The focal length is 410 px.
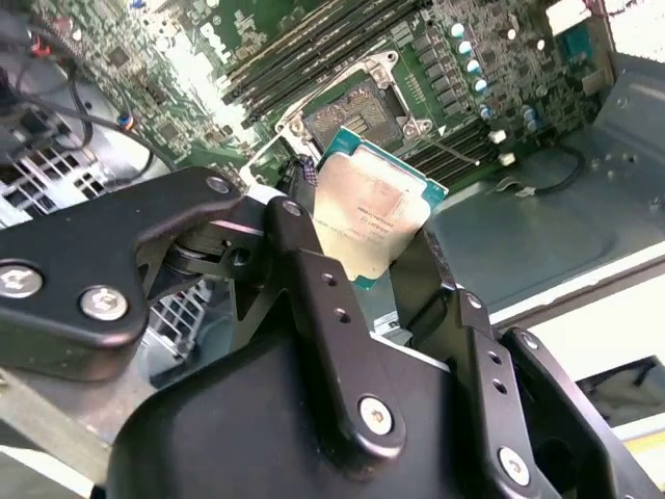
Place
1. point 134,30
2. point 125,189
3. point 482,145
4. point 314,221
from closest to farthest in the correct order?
point 125,189
point 314,221
point 134,30
point 482,145

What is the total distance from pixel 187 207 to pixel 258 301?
28mm

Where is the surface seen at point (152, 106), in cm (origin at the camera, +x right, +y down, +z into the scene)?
(-13.4, -10.5, 30.6)

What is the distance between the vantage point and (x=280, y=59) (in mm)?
284

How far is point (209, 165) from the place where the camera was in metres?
0.332

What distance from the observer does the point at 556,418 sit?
9.8 cm

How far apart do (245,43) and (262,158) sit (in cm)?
8.4

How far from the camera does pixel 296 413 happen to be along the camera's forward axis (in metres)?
0.066

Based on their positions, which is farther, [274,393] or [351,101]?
[351,101]

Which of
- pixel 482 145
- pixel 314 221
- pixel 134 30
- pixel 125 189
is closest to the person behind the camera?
pixel 125 189

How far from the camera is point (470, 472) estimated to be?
69mm

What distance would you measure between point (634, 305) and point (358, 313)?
0.197 metres

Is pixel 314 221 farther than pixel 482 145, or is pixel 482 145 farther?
pixel 482 145

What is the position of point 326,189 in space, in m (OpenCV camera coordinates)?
(-0.002, -0.020, 0.146)

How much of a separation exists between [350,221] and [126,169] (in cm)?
27.2

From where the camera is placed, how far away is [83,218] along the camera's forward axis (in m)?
0.076

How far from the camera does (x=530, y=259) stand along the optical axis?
9.51 inches

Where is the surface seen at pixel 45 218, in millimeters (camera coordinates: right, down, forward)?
(-50, -5, 71)

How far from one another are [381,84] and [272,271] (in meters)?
0.233

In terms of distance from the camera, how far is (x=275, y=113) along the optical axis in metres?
0.308

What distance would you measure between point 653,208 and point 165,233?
23.6 centimetres

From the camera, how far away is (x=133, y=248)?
76 mm

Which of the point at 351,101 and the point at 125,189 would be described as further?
the point at 351,101
